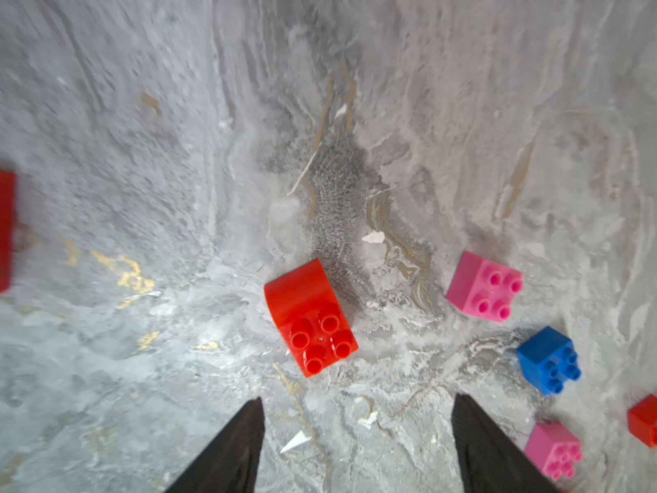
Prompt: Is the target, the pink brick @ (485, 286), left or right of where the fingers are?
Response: Right

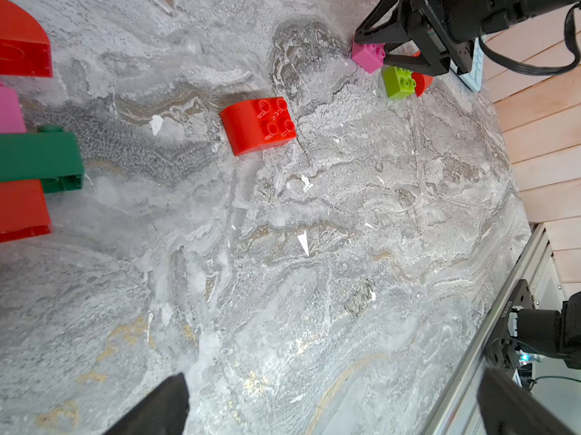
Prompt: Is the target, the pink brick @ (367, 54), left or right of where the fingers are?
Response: Right

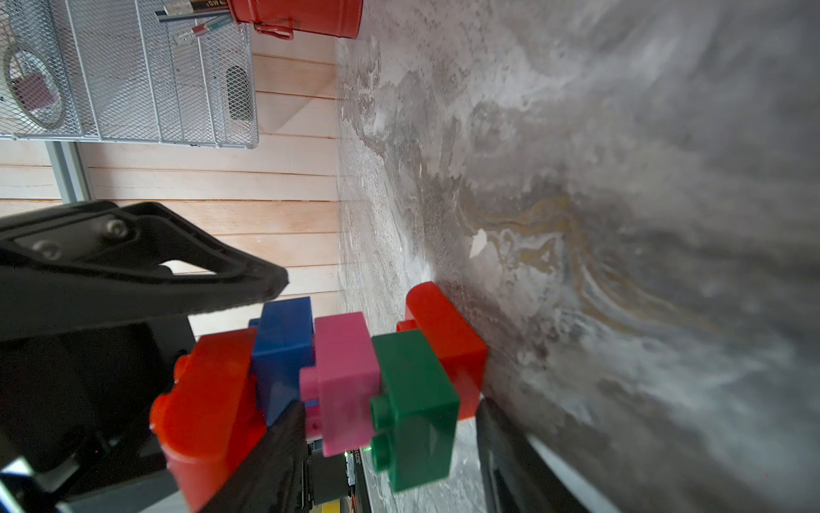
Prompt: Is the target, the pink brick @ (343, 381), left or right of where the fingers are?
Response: Left

